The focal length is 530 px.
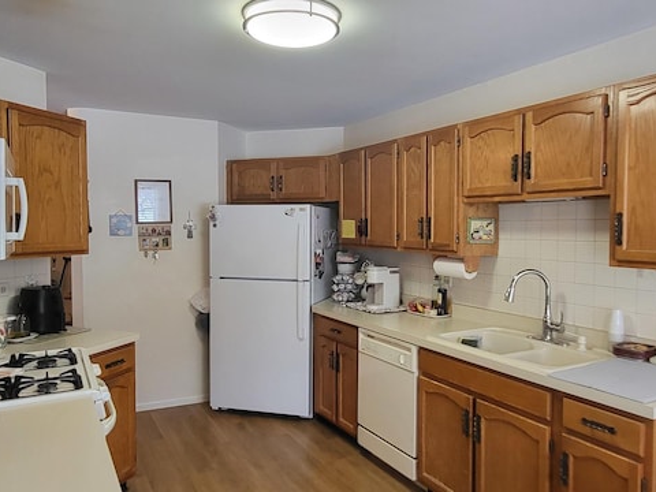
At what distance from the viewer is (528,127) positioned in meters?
2.51

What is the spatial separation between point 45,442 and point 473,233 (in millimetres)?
2288

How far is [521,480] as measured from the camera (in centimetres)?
225

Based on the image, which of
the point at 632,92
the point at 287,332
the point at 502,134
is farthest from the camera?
the point at 287,332

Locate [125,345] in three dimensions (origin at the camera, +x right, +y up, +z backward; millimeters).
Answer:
(-1107, -542, -2930)

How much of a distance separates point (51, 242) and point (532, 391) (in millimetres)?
2415

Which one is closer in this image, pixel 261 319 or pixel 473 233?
pixel 473 233

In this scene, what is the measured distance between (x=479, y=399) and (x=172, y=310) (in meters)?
2.69

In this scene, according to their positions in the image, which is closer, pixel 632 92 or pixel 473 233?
pixel 632 92

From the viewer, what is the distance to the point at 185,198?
4.28m

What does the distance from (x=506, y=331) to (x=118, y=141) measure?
3101 mm

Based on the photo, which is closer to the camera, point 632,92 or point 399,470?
point 632,92

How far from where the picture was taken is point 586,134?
2.25m

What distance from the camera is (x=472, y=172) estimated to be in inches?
112

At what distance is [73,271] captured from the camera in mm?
4039

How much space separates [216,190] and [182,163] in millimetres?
341

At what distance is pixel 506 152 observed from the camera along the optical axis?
2.62 metres

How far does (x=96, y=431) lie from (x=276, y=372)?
2.45m

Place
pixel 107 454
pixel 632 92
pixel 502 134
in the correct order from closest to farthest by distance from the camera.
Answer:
pixel 107 454
pixel 632 92
pixel 502 134

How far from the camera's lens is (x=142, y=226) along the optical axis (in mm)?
4157

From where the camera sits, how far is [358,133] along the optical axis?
435cm

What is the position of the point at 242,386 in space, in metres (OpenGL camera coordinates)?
(-0.65, -1.07, -4.06)

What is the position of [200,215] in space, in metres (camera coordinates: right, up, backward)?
(-1.04, 0.25, -4.33)
